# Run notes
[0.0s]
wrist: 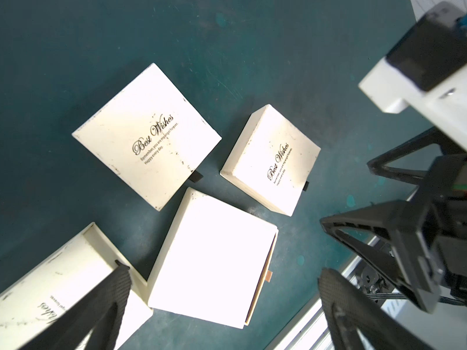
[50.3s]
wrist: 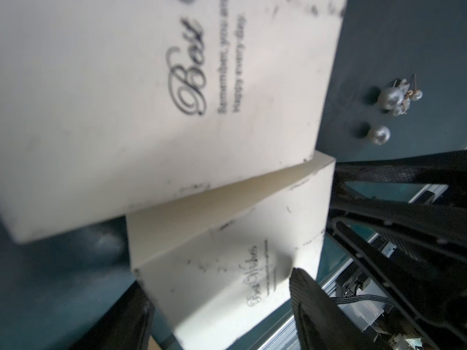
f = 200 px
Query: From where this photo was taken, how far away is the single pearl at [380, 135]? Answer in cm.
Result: 14.2
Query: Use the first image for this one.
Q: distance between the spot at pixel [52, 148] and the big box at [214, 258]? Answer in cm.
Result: 15.2
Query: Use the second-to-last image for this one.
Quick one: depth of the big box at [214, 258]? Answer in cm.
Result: 16.4
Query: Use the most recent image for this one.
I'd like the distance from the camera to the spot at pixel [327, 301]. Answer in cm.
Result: 7.4
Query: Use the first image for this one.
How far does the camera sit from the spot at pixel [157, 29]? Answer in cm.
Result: 17.7
